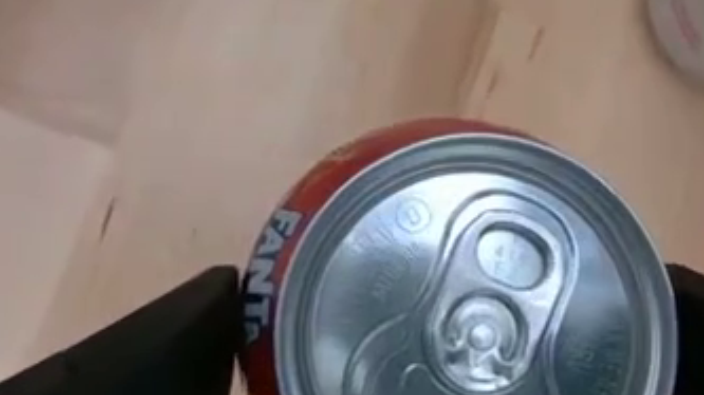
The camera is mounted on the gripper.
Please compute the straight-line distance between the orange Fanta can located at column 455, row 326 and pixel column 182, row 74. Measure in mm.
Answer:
Roughly 138 mm.
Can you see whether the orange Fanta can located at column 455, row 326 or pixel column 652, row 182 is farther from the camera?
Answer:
Pixel column 652, row 182.
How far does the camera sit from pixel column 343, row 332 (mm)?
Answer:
Roughly 87 mm.
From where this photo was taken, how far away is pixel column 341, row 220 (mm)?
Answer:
Roughly 88 mm.
